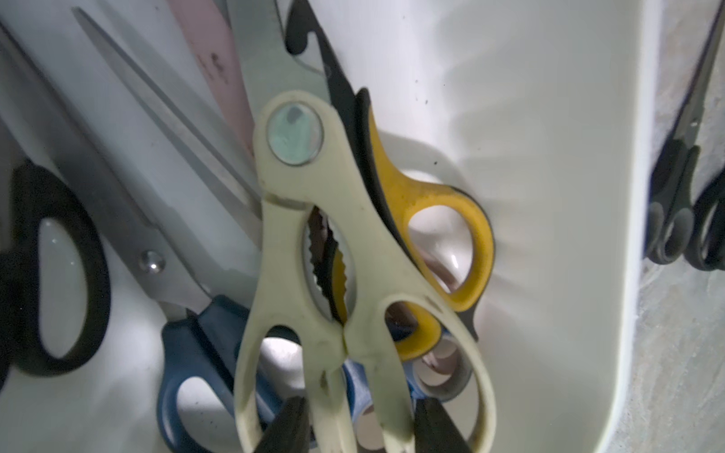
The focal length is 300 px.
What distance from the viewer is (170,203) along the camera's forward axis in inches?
3.85

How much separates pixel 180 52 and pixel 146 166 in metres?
0.033

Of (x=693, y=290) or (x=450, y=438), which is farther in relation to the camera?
(x=693, y=290)

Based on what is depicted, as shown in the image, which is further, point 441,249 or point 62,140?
point 441,249

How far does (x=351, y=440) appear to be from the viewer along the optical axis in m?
0.092

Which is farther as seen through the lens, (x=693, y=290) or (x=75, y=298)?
(x=693, y=290)

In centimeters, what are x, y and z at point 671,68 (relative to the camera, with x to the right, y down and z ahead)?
(16.5, -7.9, 16.5)

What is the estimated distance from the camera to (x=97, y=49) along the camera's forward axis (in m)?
0.084

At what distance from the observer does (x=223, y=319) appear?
105 millimetres

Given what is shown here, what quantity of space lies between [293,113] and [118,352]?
0.097m

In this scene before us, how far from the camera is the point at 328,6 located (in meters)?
0.099

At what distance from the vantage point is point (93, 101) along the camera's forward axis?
0.283 ft

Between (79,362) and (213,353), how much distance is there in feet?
0.121

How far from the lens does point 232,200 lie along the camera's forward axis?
103 mm

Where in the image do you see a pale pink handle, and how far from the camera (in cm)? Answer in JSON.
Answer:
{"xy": [211, 51], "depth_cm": 9.2}

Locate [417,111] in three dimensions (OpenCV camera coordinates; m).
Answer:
(0.020, -0.039, 0.111)

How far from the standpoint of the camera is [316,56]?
8.7cm

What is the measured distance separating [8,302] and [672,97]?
0.288 meters
